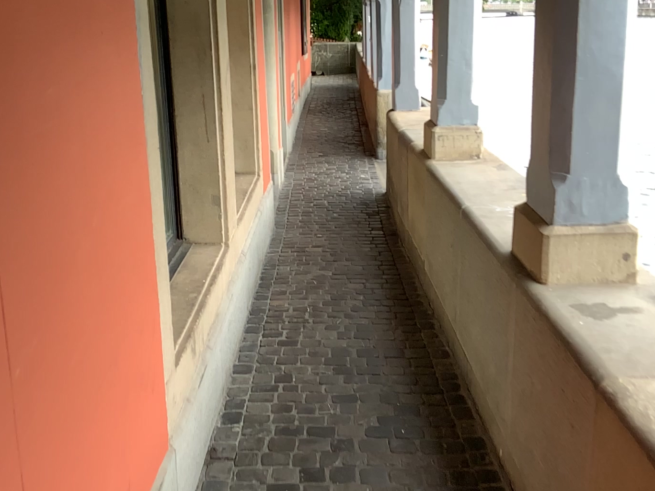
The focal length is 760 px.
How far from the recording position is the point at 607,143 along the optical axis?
225cm

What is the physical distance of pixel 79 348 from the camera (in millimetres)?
1446

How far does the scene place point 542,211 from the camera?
2389 mm

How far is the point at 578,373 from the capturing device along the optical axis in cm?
186

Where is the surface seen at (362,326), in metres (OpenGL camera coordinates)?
(0.17, -0.40, -3.80)

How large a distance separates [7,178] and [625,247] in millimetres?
1860

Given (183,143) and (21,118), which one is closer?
(21,118)

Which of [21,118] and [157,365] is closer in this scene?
[21,118]

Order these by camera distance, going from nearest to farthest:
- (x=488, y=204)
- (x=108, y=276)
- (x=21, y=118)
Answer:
1. (x=21, y=118)
2. (x=108, y=276)
3. (x=488, y=204)

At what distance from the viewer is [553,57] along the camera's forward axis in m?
2.24

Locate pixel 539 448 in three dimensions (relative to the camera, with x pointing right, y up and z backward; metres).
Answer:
(0.60, -0.57, -2.21)

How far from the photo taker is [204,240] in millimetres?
3281

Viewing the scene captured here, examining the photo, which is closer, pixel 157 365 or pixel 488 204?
pixel 157 365

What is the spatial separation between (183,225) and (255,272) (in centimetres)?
163

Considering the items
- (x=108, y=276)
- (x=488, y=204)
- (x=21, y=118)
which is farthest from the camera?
(x=488, y=204)

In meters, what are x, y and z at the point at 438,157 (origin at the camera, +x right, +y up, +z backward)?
(0.61, 0.48, -4.19)

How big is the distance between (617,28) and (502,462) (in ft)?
4.70

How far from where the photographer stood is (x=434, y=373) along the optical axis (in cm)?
331

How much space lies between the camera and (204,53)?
325 centimetres

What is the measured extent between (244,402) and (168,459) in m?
0.89

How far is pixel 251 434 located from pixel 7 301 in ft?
5.95

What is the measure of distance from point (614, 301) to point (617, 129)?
0.49 metres

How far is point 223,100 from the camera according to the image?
11.4ft
